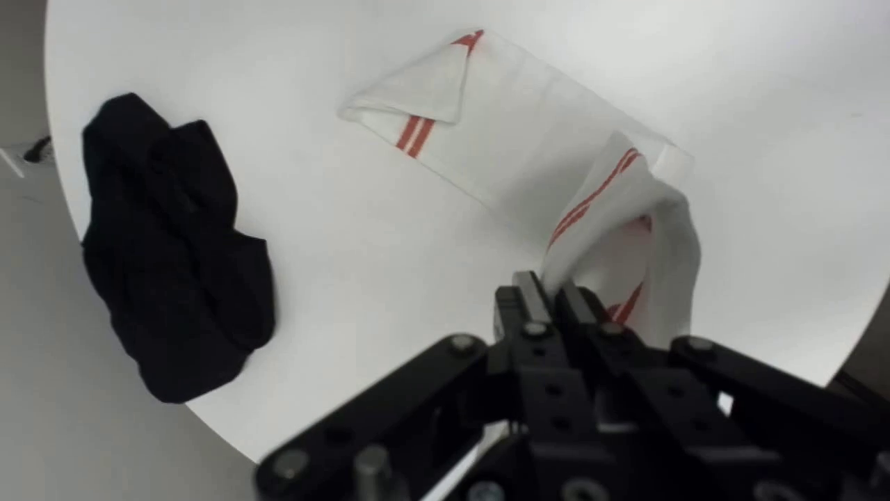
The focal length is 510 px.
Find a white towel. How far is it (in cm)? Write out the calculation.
Location: (496, 120)
Endpoints: (512, 225), (595, 94)
Apparent size = sqrt((595 - 512)**2 + (225 - 94)**2) = 155 px
Actual size ~ 14.7 cm
Distance = focal length * actual size / apparent size = 510 * 14.7 / 155 = 48.4 cm
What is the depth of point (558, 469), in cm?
7.7
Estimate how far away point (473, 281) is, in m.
0.556
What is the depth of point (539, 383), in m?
0.101
